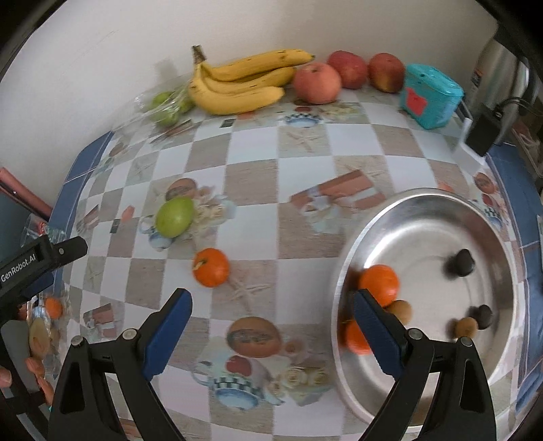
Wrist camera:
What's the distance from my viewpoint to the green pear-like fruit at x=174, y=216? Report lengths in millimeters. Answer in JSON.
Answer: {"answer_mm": 209}
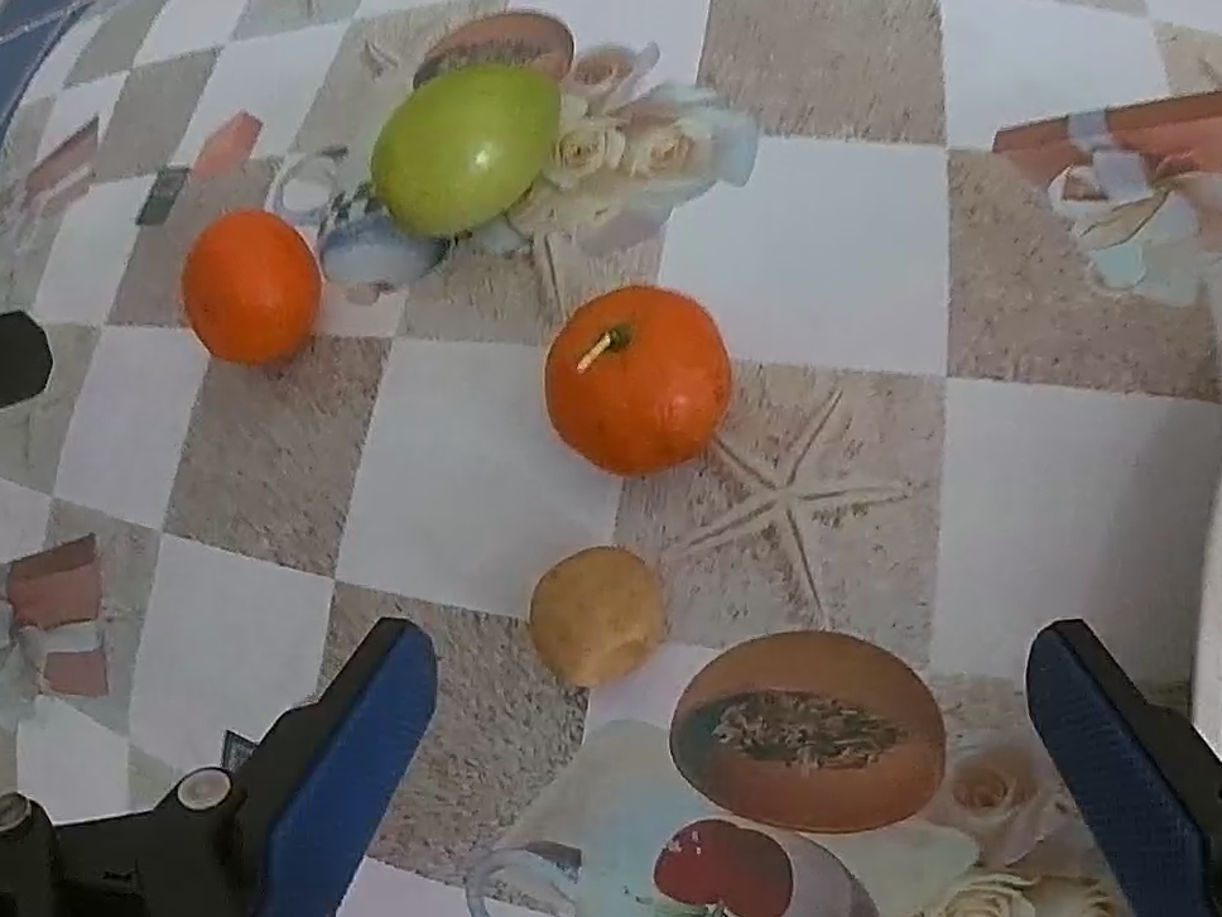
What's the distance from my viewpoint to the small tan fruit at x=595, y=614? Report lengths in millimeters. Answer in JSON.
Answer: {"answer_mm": 134}
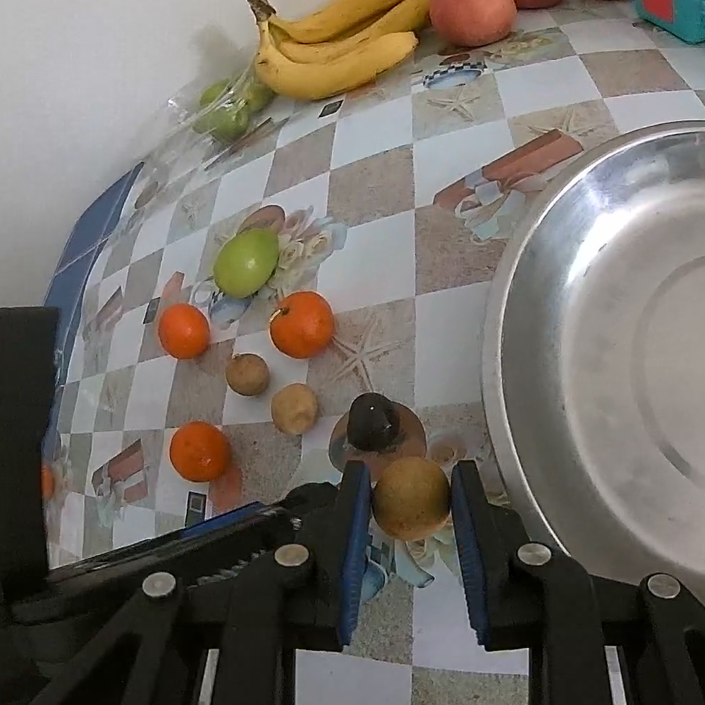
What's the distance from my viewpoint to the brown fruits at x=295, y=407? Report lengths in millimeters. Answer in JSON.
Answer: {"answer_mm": 213}
